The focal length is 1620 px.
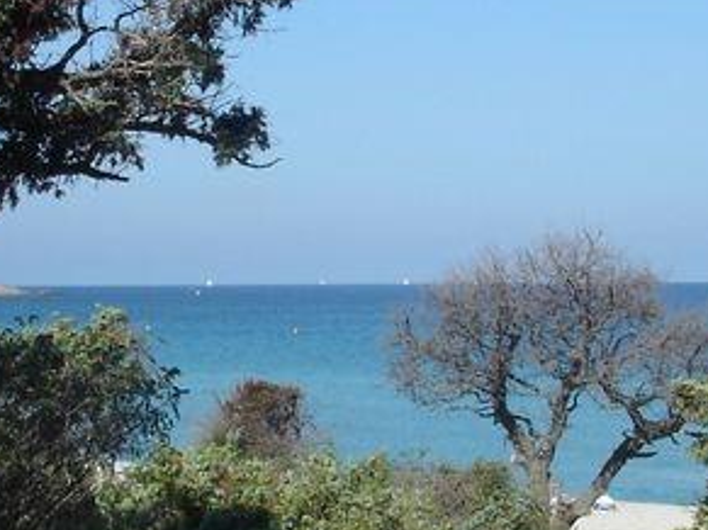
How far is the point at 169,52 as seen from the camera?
423 inches

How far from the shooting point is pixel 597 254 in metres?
27.2

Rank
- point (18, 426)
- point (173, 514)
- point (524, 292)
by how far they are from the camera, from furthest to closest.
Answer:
point (524, 292) > point (173, 514) > point (18, 426)

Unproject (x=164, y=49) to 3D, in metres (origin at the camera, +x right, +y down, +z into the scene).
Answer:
(-1.24, -1.42, 10.73)

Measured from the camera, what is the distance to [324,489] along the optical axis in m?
17.3

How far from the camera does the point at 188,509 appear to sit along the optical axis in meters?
16.5

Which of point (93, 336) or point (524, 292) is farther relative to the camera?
point (524, 292)

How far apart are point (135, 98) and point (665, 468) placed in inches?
1819

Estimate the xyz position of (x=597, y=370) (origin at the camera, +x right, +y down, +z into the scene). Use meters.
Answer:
(4.04, 1.75, 26.75)

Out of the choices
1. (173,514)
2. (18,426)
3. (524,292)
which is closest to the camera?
(18,426)

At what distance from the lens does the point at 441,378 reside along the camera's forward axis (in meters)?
28.3

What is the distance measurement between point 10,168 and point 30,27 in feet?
4.33

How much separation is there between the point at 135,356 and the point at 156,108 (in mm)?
3549

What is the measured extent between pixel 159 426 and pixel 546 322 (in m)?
14.1

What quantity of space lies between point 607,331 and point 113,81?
17305 mm

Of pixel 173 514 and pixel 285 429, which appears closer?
pixel 173 514

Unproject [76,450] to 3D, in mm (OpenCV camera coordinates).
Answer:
(-2224, 1493, 13344)

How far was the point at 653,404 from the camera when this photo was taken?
26612mm

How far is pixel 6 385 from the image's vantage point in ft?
42.8

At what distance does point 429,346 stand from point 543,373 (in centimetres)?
207

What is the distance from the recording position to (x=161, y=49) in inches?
423

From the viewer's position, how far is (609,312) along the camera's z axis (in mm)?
26811

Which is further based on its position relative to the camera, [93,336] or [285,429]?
[285,429]
